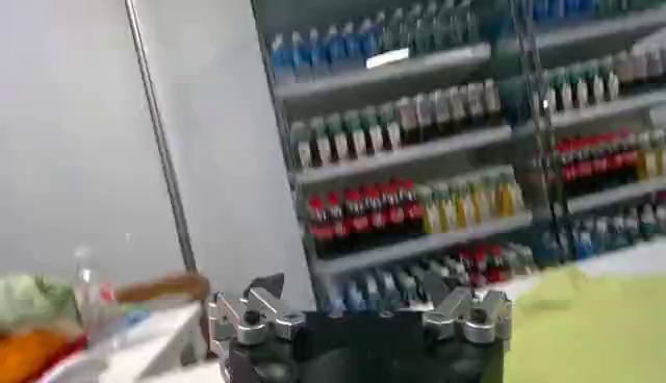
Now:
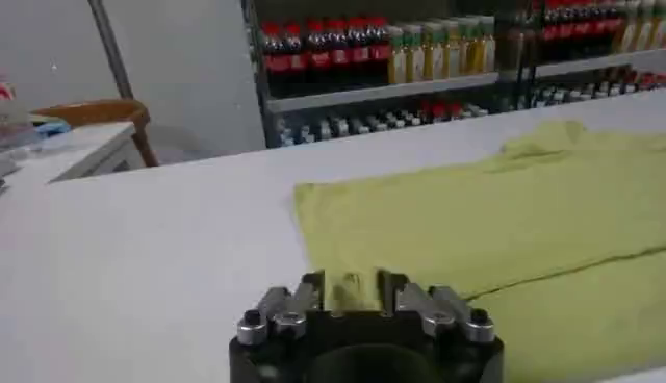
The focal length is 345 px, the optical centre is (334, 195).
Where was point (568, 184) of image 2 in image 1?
[625, 363]
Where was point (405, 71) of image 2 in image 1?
[439, 223]
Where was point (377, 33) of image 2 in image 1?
[408, 194]
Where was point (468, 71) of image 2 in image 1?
[500, 214]
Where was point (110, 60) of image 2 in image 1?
[181, 239]
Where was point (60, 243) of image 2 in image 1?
out of view
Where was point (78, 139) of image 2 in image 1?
[155, 327]
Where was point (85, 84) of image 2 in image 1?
[158, 262]
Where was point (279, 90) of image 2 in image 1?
[325, 252]
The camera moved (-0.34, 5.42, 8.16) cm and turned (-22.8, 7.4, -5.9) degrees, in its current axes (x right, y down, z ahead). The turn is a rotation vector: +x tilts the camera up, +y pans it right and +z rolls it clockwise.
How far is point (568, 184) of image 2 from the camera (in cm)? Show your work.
Match in image 1: (625, 363)
Lens distortion: small
Without the rotation = (625, 363) rotated by (22.8, -7.4, 5.9) degrees = (522, 228)
Shift in x = 522 - 568 = -46 px
Pixels from centre = 522 - 334 = 188 px
Depth = (focal length * move right - pixels from centre * move ahead) / shift = (345 * (-0.34) - 188 * 8.16) / (-46) = (-117.3 - 1534.08) / (-46) = -1651.38 / (-46) = 35.9 cm
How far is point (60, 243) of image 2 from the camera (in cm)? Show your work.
Match in image 1: out of view, so can't triangulate
Depth by eye ≈ 34.7 cm
